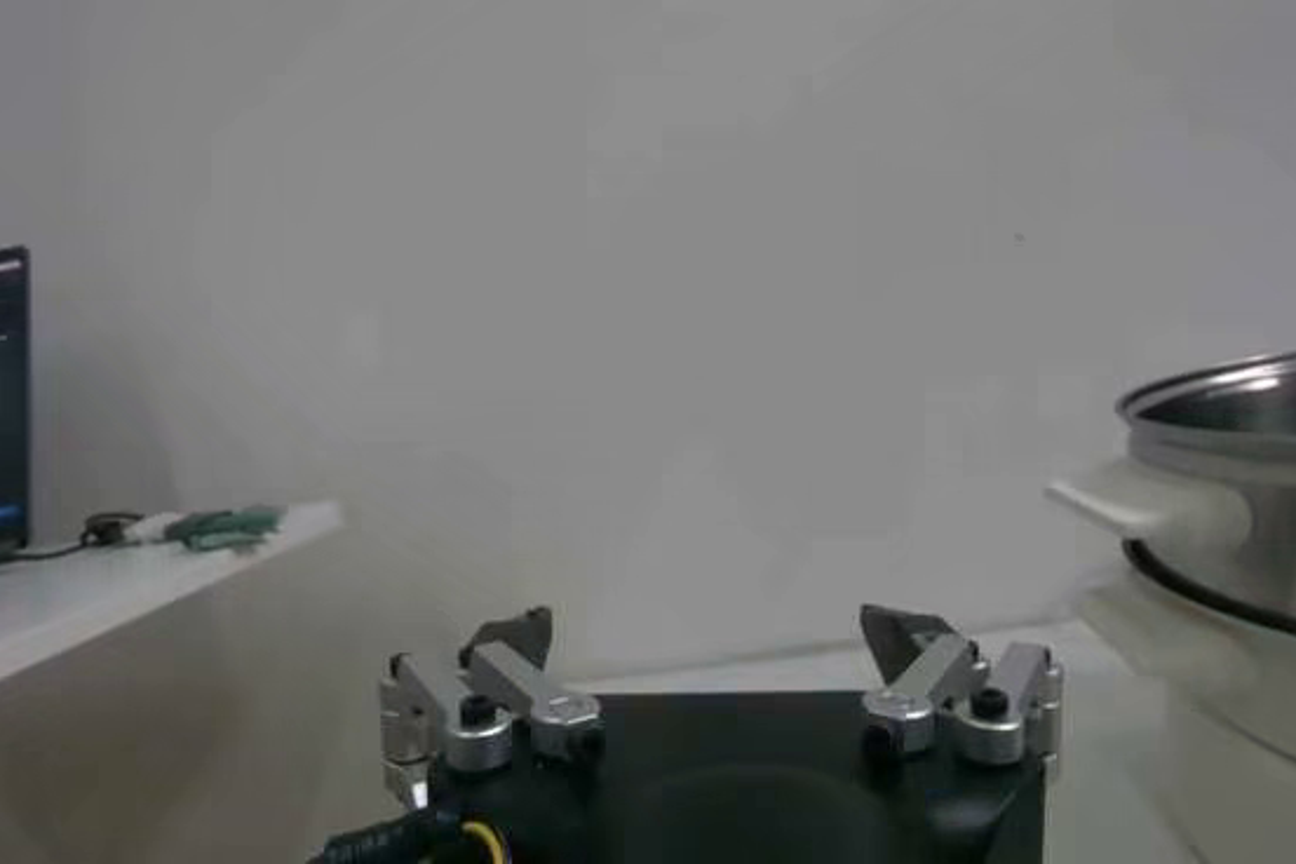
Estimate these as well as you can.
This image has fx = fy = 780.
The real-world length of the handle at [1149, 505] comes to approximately eight centimetres.
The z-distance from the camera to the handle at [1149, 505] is thirty-one centimetres.
